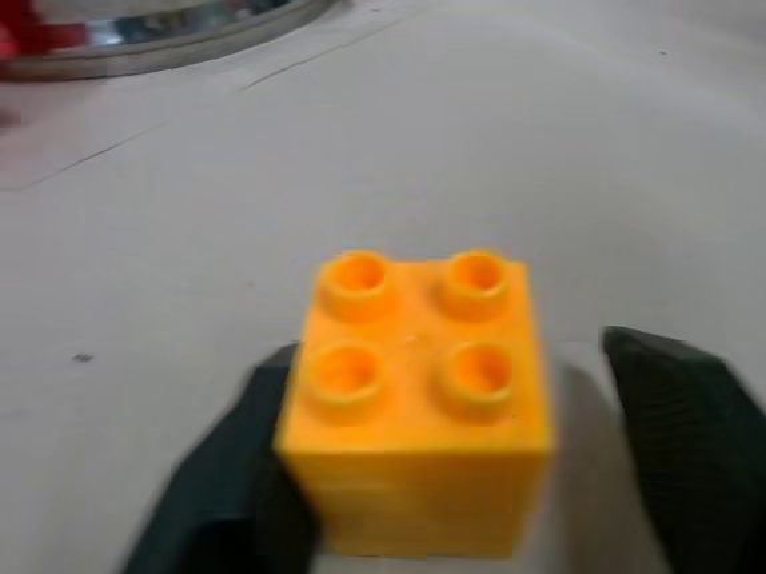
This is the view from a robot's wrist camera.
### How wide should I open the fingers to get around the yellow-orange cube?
About 3.4 centimetres.

